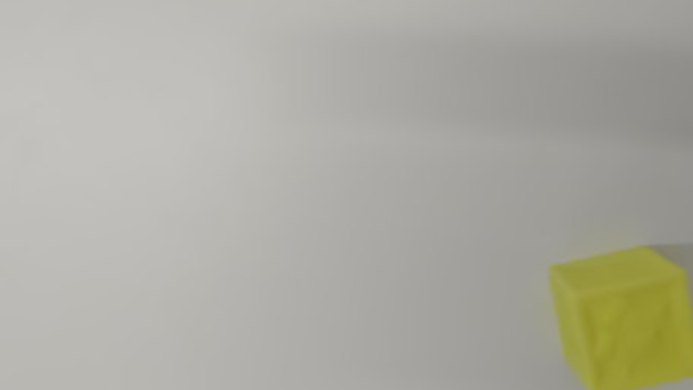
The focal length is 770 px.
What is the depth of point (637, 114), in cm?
40.1
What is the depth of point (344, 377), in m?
0.436
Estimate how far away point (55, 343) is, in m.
0.436
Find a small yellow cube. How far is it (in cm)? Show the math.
Pixel: (624, 308)
Edge pixels: (613, 254), (640, 388)
Size in pixels = √((640 - 613)² + (388 - 254)²) = 137 px
Real size ≈ 6.9 cm
Distance = focal length × real size / size in pixels = 770 × 6.9 / 137 = 38.8 cm
